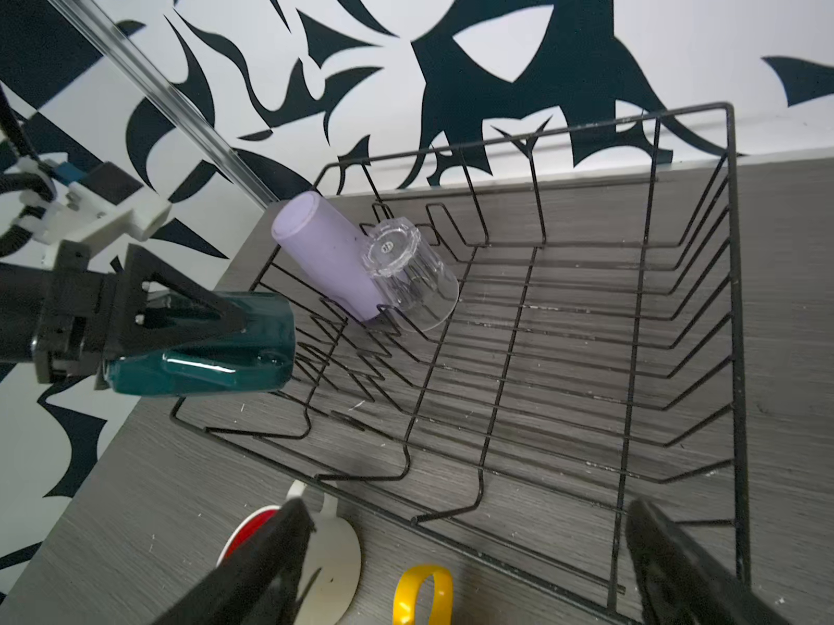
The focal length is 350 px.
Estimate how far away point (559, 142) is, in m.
0.469
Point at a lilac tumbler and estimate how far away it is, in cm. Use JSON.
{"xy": [316, 235], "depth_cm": 34.0}
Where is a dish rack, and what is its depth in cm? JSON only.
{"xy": [493, 428], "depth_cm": 32.9}
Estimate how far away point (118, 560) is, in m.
0.417
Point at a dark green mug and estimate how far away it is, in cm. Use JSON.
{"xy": [243, 361], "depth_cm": 26.5}
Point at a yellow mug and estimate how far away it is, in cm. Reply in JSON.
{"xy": [406, 593], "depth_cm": 21.5}
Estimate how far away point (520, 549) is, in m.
0.273
